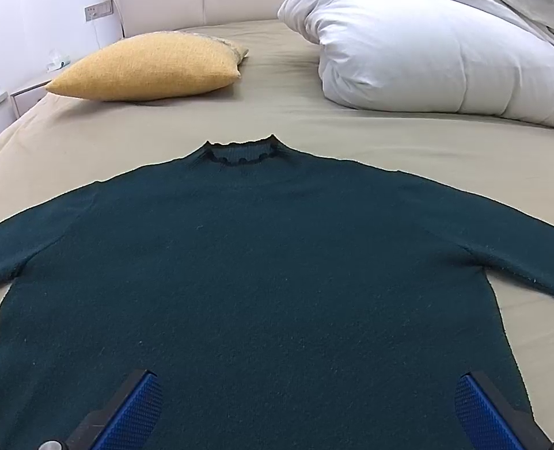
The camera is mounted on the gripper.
[INFO] depth offset point (80, 130) relative to point (28, 432): 41.6 cm
[INFO] point (163, 274) camera range: 26.8 cm
[INFO] camera range to point (59, 22): 161.1 cm
[INFO] point (490, 52) camera range: 43.6 cm
